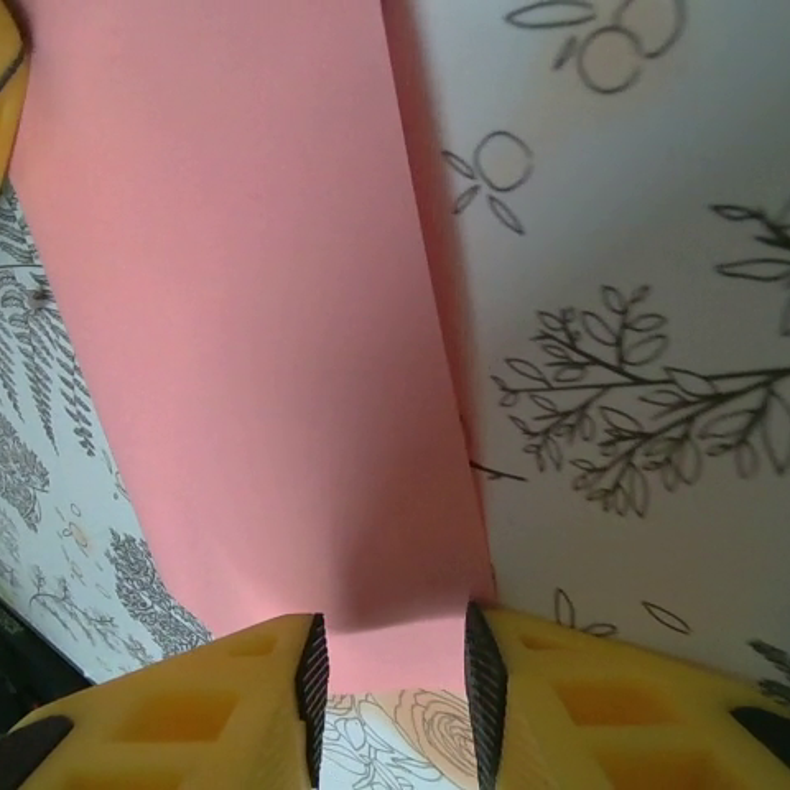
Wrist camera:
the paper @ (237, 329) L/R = left
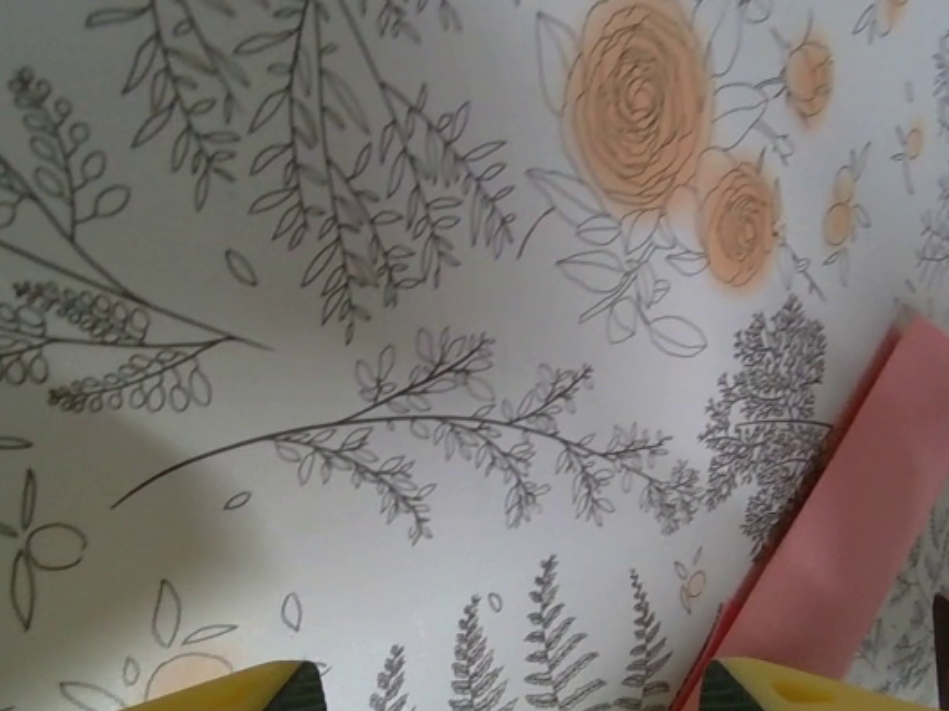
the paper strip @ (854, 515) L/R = right
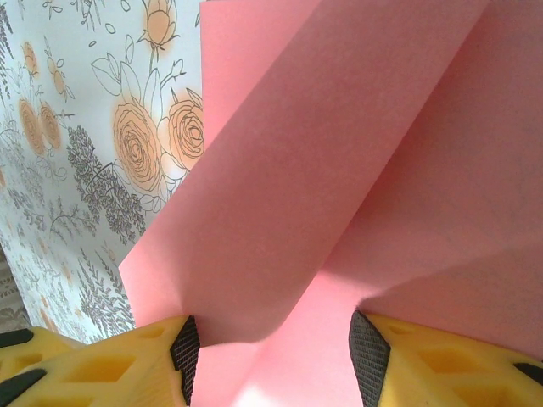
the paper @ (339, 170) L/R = right
